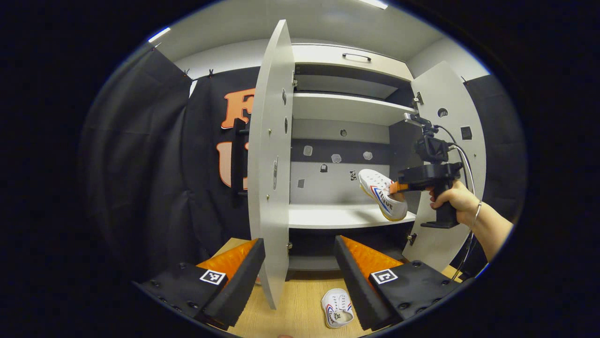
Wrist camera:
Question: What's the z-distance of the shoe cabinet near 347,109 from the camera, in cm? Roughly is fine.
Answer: From the lens, the shoe cabinet near 347,109 is about 46 cm away.

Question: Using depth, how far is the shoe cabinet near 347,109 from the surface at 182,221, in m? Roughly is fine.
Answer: A straight line from the shoe cabinet near 347,109 to the surface at 182,221 would be 1.08 m long.

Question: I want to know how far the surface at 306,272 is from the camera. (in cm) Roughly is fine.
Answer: Along the camera's viewing axis, the surface at 306,272 is 51 cm out.

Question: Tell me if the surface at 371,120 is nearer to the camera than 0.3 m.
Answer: no

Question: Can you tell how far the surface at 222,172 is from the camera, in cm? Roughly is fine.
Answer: The distance between the lens and the surface at 222,172 is 76 cm.

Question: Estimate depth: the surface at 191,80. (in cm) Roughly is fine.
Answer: From where the picture was taken, the surface at 191,80 is about 70 cm away.

